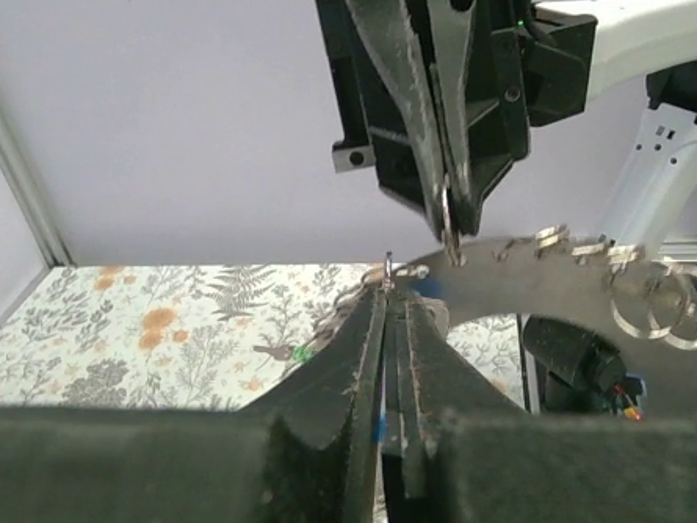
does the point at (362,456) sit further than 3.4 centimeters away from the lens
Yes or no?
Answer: yes
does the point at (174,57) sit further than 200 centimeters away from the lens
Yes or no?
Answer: no
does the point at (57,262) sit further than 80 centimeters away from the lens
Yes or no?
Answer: yes
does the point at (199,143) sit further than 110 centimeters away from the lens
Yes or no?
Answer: no
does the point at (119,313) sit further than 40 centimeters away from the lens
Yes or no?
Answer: yes
